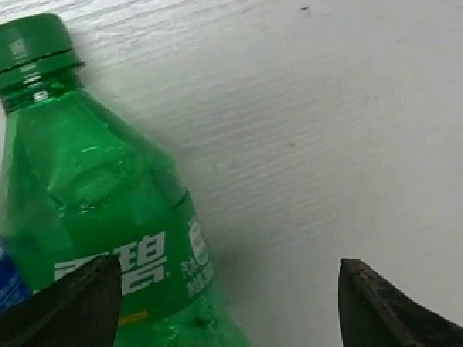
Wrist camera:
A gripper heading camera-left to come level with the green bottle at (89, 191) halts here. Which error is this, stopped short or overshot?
Stopped short.
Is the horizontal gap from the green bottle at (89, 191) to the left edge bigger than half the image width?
No.
